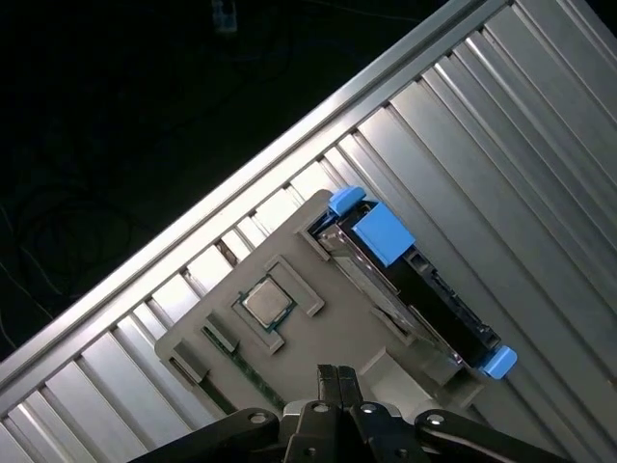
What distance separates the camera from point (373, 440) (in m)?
0.091

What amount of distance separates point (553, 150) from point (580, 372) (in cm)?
20.9

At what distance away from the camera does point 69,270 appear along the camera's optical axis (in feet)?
3.728

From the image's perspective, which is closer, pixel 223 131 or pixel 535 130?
pixel 535 130

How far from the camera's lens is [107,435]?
0.331 metres

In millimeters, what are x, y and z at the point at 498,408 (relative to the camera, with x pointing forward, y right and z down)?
(346, 175, 157)

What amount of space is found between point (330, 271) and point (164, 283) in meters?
0.149

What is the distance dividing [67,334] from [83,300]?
3.5cm

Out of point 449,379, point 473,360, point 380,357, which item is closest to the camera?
point 473,360

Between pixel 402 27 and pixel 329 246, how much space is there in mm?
1201

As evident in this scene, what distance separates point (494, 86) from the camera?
1.172 feet

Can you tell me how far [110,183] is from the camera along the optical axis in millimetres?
1140

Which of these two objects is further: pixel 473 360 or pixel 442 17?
pixel 442 17

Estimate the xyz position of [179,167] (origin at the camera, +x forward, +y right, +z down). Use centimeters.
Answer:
(115.1, -38.9, -21.0)

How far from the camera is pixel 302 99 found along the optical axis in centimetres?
118.0

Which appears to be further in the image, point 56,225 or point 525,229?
point 56,225

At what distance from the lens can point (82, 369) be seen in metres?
0.333

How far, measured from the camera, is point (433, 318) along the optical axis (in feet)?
0.625

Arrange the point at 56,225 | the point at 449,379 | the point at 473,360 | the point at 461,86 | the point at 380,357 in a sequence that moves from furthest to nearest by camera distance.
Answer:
1. the point at 56,225
2. the point at 461,86
3. the point at 380,357
4. the point at 449,379
5. the point at 473,360

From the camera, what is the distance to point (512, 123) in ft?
1.169

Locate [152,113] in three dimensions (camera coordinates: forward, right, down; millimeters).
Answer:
(1148, -472, -374)

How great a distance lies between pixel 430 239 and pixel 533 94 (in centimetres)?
17.2

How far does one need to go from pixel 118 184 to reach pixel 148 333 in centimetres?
94.4
